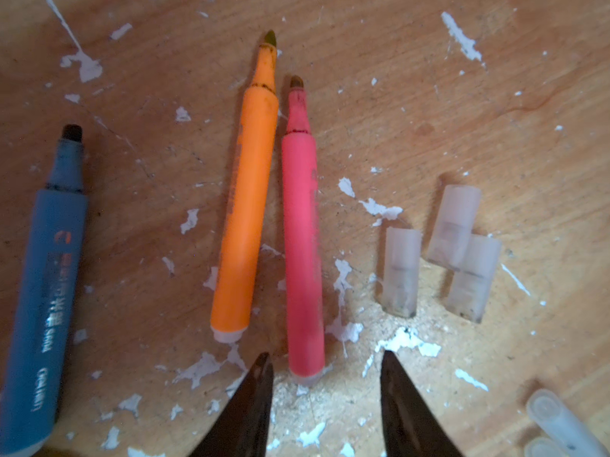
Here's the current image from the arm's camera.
### point (228, 242) further than 0.2 m from cam
nope

### How far into the scene is the pink pen near (302, 253), counting from the camera? [m] Use a full sentence.
The picture puts the pink pen near (302, 253) at a depth of 0.11 m.

### What is the depth value of point (508, 384)? [m] Tell me briefly.
The range from the camera to point (508, 384) is 0.12 m.

### Estimate the true distance between point (484, 307) and the pink pen near (302, 253). [m] Use a full sentence.
The straight-line distance between point (484, 307) and the pink pen near (302, 253) is 0.08 m.

